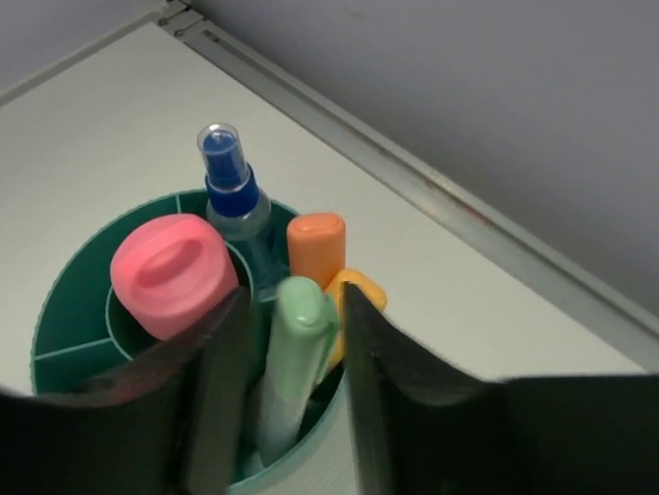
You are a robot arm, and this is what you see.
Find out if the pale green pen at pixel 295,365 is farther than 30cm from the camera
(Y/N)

N

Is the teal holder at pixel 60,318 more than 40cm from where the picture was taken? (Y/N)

N

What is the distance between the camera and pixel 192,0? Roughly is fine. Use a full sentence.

The distance between the lens and pixel 192,0 is 54cm.

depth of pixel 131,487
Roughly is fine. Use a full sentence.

Pixel 131,487 has a depth from the camera of 6cm.

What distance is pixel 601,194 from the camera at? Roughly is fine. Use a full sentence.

Pixel 601,194 lies at roughly 33cm from the camera.

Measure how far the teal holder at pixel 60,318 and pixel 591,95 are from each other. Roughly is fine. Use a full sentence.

The direct distance between the teal holder at pixel 60,318 and pixel 591,95 works out to 32cm.

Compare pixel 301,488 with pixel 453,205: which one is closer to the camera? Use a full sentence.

Out of pixel 301,488 and pixel 453,205, closest to the camera is pixel 301,488.

